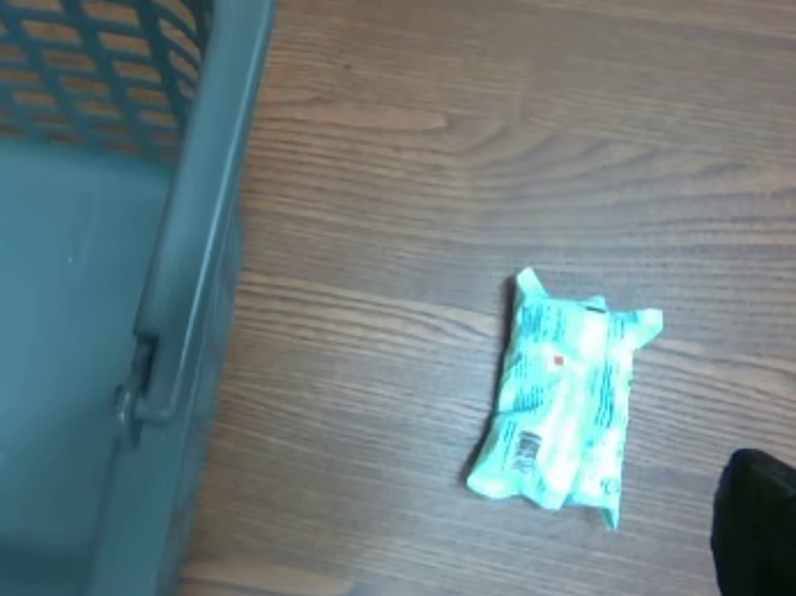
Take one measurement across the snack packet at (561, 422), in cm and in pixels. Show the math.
Physical size ≈ 11.6 cm
Edge pixels: (542, 504), (591, 300)
Apparent size = √((591 - 542)² + (504 - 300)²) = 210 px
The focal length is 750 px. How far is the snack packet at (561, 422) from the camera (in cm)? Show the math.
Depth = focal length · physical size / apparent size = 750 · 11.6 / 210 = 41.4 cm
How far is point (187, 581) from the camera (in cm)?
41.9
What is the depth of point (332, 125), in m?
0.48
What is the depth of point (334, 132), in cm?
48.4
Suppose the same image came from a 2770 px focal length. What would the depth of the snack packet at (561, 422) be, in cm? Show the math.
Depth = focal length · physical size / apparent size = 2770 · 11.6 / 210 = 153.0 cm
